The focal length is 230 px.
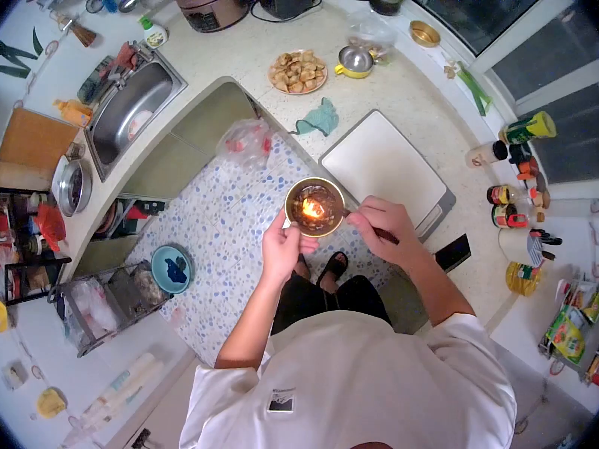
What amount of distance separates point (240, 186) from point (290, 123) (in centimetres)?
86.2

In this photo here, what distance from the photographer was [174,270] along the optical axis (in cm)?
145.4

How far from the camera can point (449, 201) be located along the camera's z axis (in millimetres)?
682

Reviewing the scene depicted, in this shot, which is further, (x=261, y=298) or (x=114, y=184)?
(x=114, y=184)

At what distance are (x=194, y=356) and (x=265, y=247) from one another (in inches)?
62.19

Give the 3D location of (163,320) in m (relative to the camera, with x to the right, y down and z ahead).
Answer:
(-1.021, 0.728, 1.418)

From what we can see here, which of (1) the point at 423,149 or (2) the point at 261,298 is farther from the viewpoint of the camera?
(1) the point at 423,149

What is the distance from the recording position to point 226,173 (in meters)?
1.49

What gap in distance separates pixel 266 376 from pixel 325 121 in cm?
67.8

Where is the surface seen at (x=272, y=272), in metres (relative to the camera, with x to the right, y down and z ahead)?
(-0.049, 0.086, 0.405)

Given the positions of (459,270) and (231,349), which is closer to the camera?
(231,349)

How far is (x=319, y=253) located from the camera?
148.1 centimetres

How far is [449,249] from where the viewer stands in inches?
27.74

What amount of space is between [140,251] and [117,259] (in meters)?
0.23

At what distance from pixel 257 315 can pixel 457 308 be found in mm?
366

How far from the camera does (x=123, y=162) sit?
2.298 feet

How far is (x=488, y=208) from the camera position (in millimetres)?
677

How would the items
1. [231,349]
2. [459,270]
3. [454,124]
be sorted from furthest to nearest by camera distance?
[459,270], [454,124], [231,349]

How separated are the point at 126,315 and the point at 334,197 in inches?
57.93

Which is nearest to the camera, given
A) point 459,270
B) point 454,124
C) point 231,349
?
point 231,349

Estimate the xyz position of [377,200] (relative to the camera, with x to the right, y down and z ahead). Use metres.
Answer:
(0.115, -0.036, 0.328)

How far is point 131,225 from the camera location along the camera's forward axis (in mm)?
1341

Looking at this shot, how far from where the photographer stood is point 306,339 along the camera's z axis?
42.8 centimetres
